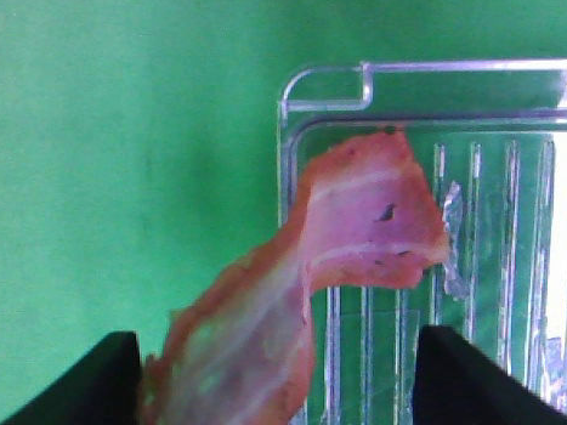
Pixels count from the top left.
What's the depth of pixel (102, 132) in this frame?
Roughly 184 millimetres.
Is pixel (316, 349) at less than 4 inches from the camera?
No
